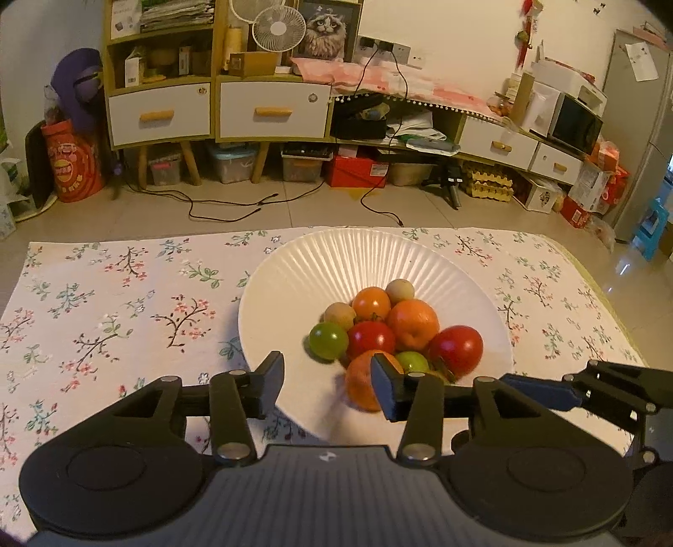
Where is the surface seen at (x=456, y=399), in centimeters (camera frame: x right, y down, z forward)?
(4.3, 3.7, 9.3)

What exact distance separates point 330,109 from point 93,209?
0.916 metres

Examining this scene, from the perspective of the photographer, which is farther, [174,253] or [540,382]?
[174,253]

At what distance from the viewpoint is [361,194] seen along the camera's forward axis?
113.2cm

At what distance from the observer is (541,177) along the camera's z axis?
129.0cm

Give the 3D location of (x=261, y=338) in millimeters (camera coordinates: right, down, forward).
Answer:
(-42, 32, 197)

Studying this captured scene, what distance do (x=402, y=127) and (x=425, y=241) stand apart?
0.878 m

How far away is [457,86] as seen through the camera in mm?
1049

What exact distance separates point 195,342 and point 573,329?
1.327 ft

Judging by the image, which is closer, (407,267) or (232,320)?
(232,320)

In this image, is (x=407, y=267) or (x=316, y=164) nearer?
(x=407, y=267)

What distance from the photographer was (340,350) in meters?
0.208

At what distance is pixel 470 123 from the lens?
101.7 centimetres

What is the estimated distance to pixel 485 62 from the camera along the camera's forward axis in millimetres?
1049

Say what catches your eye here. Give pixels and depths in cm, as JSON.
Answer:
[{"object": "floral tablecloth", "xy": [125, 319], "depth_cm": 22.9}, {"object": "white ribbed plate", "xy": [336, 256], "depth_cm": 27.5}, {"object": "green tomato", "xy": [329, 340], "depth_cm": 20.6}]

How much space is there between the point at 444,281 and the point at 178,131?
3.197ft

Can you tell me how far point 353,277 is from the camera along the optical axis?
0.904 ft

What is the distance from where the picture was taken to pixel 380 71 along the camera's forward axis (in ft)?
3.013
